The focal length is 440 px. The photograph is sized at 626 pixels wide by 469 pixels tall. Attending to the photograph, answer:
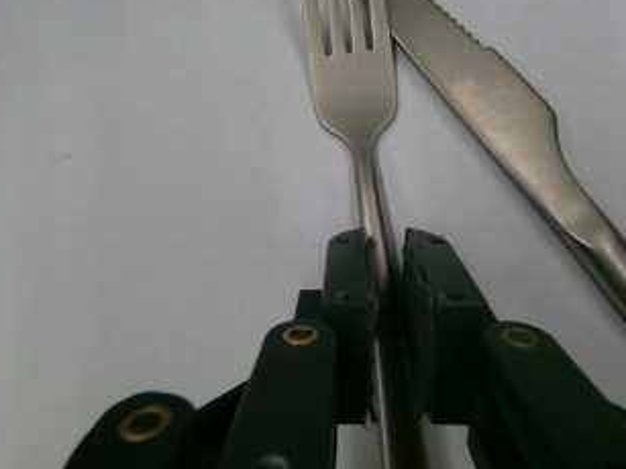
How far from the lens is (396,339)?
89 millimetres

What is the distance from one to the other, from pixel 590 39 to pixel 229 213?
0.367 feet

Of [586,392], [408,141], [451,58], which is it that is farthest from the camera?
[451,58]

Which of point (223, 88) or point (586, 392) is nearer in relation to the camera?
point (586, 392)

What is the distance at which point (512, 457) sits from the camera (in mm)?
60

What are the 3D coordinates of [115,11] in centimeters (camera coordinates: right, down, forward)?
(-5.9, -6.7, 13.6)

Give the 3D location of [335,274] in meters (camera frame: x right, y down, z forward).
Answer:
(0.004, 0.007, 0.079)

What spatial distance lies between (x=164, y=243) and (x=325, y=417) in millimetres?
79

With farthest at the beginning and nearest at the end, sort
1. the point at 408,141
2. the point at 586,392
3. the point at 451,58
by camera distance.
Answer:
the point at 451,58 > the point at 408,141 > the point at 586,392

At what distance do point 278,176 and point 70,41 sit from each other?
0.252 ft

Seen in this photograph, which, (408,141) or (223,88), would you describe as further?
(223,88)

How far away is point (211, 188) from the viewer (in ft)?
0.396

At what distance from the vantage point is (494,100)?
11.5cm

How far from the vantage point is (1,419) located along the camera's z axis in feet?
0.368

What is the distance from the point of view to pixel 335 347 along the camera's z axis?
6.5 cm

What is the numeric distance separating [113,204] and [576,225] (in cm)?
11.9

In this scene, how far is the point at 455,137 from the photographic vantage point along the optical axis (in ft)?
0.384

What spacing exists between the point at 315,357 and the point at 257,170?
69mm

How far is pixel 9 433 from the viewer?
11.1 cm

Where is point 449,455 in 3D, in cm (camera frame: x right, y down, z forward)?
(2.6, 4.2, 8.3)

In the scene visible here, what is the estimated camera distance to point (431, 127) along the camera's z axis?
104 mm

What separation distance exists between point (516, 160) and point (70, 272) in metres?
0.119
